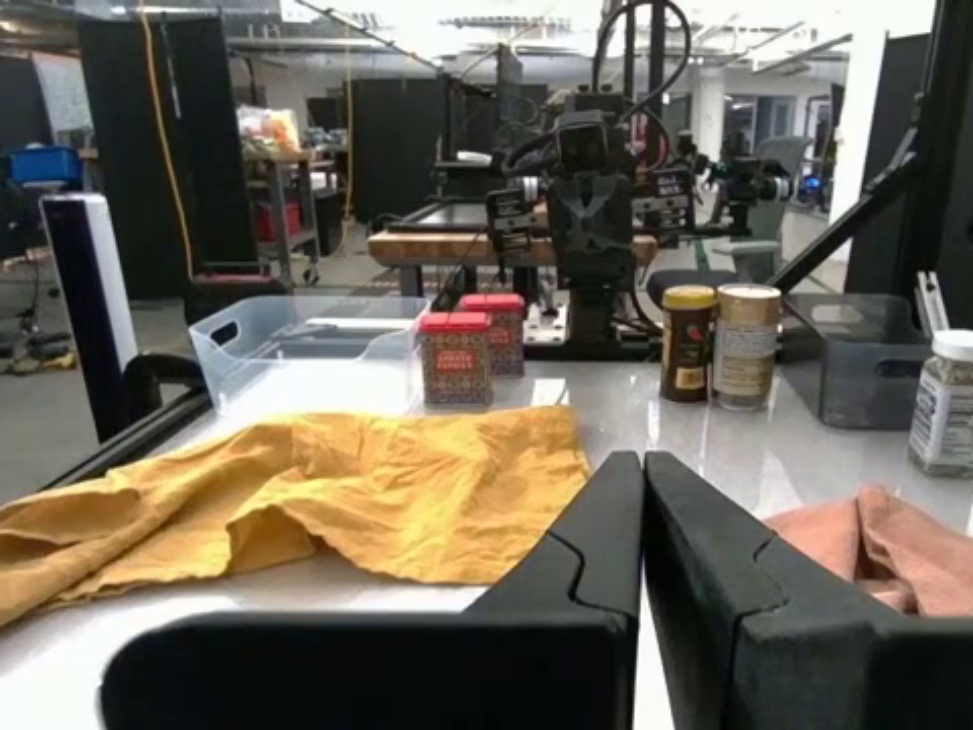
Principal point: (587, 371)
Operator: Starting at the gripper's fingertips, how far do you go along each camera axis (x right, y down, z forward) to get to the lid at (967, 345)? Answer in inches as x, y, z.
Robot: (10.4, -1.5, 14.2)
